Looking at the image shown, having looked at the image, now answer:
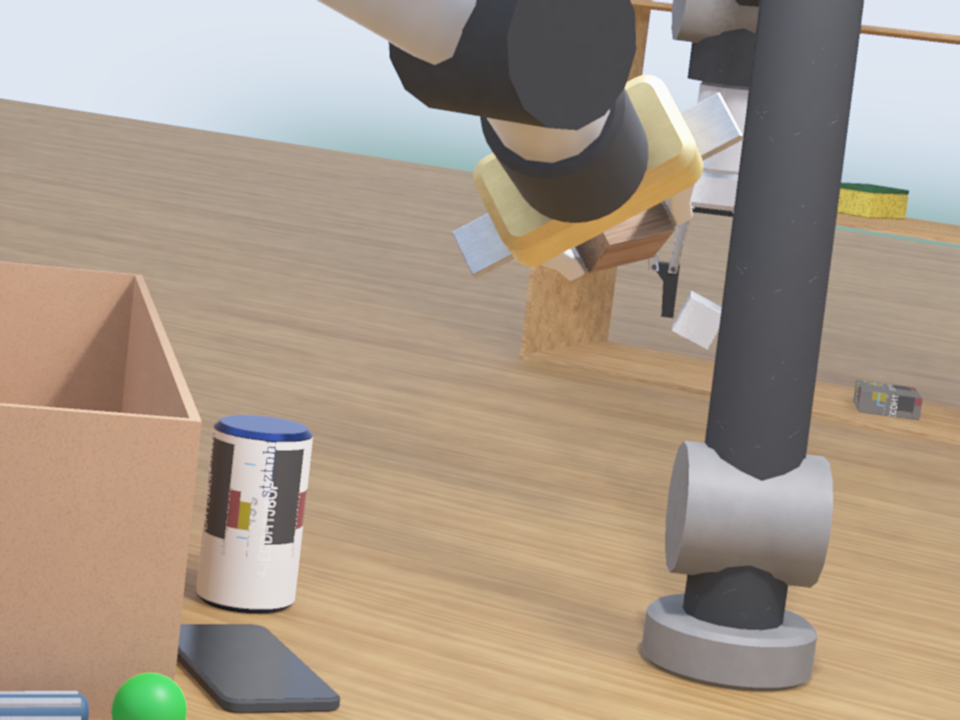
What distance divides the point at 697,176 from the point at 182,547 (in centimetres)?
41.7

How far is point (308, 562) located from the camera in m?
1.603

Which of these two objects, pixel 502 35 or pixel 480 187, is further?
pixel 480 187

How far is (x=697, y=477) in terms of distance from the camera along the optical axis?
1.410 meters

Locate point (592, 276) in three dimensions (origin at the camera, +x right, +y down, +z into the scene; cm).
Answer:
(14.7, -10.9, 287.7)

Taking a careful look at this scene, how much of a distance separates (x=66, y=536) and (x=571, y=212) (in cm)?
42.5

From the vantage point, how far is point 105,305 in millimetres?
1760

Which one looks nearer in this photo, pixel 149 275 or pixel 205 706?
pixel 205 706

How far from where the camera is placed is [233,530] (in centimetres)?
143.7

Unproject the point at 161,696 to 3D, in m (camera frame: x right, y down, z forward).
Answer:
(-0.167, 0.176, 1.153)

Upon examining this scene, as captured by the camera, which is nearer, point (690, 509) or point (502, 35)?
point (502, 35)

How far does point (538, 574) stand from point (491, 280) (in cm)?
193.3

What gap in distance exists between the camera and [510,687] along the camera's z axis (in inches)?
53.44

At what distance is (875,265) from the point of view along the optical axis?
474.9 cm

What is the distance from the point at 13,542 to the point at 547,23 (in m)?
0.552

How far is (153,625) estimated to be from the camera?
120.3 centimetres

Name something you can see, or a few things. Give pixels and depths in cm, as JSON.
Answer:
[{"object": "block", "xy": [698, 320], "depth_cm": 172.8}]

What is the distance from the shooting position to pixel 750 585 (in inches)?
55.99
